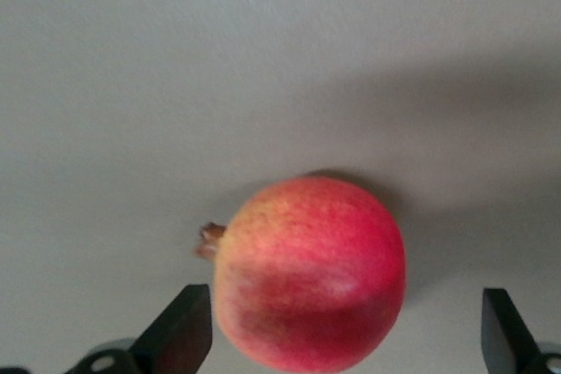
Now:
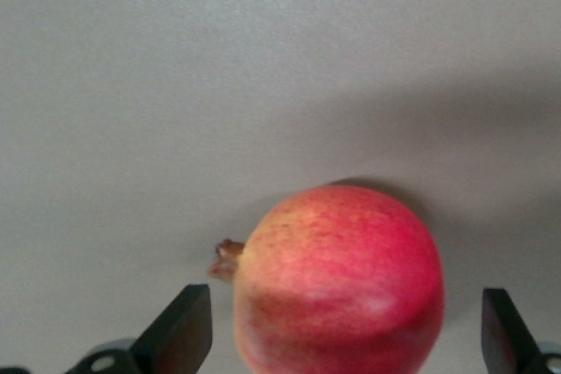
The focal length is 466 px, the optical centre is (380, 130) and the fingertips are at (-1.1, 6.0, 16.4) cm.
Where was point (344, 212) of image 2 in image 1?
[315, 203]
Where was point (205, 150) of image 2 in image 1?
[193, 138]
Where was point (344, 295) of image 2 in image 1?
[311, 278]
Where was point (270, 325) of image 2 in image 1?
[245, 302]
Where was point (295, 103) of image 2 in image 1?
[277, 97]
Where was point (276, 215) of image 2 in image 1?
[254, 203]
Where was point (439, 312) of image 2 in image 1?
[400, 293]
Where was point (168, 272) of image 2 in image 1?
[157, 250]
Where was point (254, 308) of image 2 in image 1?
[232, 287]
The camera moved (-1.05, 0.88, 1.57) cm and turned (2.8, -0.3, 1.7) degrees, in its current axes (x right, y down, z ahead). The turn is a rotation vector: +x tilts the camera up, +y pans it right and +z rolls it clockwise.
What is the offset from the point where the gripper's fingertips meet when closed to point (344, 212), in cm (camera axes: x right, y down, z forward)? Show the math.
Match in image 1: (315, 203)
Lens distortion: small
Without the rotation = (315, 203) rotated by (-2.8, 0.3, -1.7) degrees = (319, 228)
Disparity in x = 319 - 344 = -25 px
Pixels from centre = 319 - 380 = -61 px
Depth = (focal length * move right - pixels from centre * move ahead) / disparity = (466 * (-1.05) - (-61) * 1.57) / (-25) = (-489.3 - (-95.77)) / (-25) = -393.53 / (-25) = 15.7 cm
Right of the camera = (x - centre x) * depth / focal length = (344 - 380) * 15.7 / 466 = -1.2 cm
Down from the camera = (y - centre y) * depth / focal length = (212 - 130) * 15.7 / 466 = 2.8 cm
From the fingertips = (right, down, depth) - fingertips = (-1.2, 2.8, 15.7) - (-1.1, 6.0, 16.4) = (-0.1, -3.2, -0.7) cm
Between the fingers? no
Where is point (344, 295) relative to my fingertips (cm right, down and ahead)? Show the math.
Match in image 1: (311, 278)
Lens distortion: small
Without the rotation = (311, 278) rotated by (-2.8, 0.3, -1.7) degrees = (317, 305)
Disparity in x = 317 - 344 = -27 px
Pixels from centre = 317 - 380 = -63 px
Depth = (focal length * move right - pixels from centre * move ahead) / disparity = (466 * (-1.05) - (-63) * 1.57) / (-27) = (-489.3 - (-98.91)) / (-27) = -390.39 / (-27) = 14.5 cm
Right of the camera = (x - centre x) * depth / focal length = (344 - 380) * 14.5 / 466 = -1.1 cm
Down from the camera = (y - centre y) * depth / focal length = (295 - 130) * 14.5 / 466 = 5.1 cm
From the fingertips = (right, down, depth) - fingertips = (-1.1, 5.1, 14.5) - (-1.1, 6.0, 16.4) = (0.0, -0.9, -1.9) cm
Between the fingers? maybe
